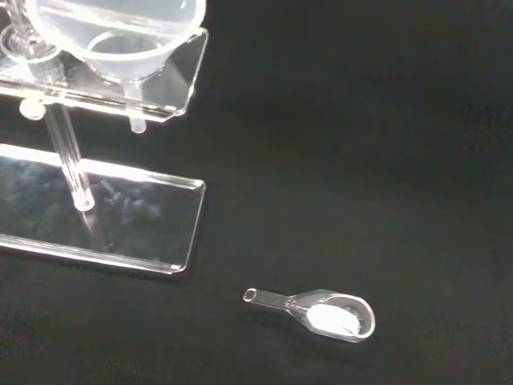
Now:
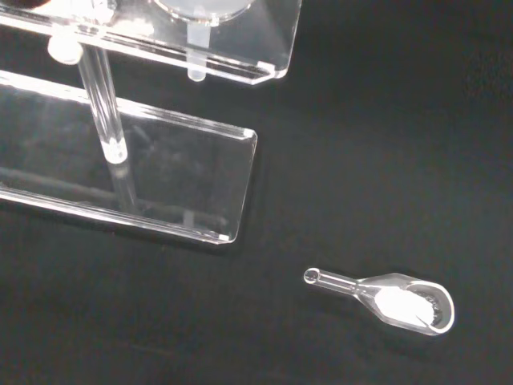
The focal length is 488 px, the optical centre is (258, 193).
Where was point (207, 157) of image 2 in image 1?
[162, 203]
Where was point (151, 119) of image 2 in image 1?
[116, 175]
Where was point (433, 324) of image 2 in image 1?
[358, 333]
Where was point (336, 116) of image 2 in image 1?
[273, 167]
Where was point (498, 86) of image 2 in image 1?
[412, 138]
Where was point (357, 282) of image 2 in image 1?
[288, 299]
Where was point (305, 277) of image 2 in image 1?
[244, 297]
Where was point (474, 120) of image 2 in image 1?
[391, 166]
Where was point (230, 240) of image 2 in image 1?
[180, 269]
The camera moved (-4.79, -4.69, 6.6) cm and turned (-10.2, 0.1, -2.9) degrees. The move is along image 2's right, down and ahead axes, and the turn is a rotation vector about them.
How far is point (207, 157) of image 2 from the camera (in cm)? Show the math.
In image 1: (162, 203)
Lens distortion: small
Corrected for the turn = (162, 203) rotated by (10.2, -0.1, 2.9) degrees = (162, 111)
Shift in y = 111 - 157 = -46 px
Pixels from centre = 111 - 193 = -82 px
Depth = (focal length · move down - pixels from centre · move ahead) / shift = (488 · (-4.69) - (-82) · 6.6) / (-46) = (-2288.72 - (-541.2)) / (-46) = -1747.52 / (-46) = 38.0 cm
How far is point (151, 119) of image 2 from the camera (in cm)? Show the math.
In image 1: (116, 175)
Lens distortion: small
Corrected for the turn = (116, 175) rotated by (10.2, -0.1, 2.9) degrees = (115, 79)
Shift in y = 79 - 119 = -40 px
Pixels from centre = 79 - 193 = -114 px
Depth = (focal length · move down - pixels from centre · move ahead) / shift = (488 · (-4.69) - (-114) · 6.6) / (-40) = (-2288.72 - (-752.4)) / (-40) = -1536.32 / (-40) = 38.4 cm
